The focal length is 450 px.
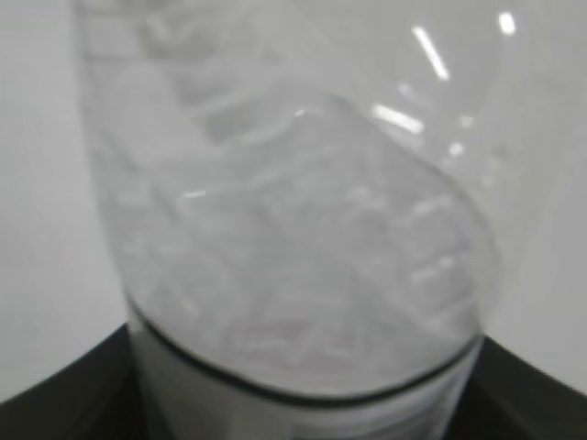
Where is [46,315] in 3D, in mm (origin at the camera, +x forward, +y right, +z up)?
(361, -198, -89)

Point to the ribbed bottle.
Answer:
(303, 230)

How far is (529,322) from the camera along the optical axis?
341 mm

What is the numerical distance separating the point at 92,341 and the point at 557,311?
0.367 metres

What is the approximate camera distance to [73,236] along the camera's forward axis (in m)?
0.423

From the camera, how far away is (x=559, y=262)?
1.102 ft

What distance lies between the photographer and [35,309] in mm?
356

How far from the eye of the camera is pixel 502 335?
34.9cm

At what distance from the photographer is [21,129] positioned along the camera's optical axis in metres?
0.435

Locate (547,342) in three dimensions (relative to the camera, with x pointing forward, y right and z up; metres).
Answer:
(0.333, 0.185, -0.102)

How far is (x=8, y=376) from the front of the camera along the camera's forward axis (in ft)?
1.028

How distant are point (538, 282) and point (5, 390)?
1.271ft

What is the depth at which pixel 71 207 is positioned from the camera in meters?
0.434

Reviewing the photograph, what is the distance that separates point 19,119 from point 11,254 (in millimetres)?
147

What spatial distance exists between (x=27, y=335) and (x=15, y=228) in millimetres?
93
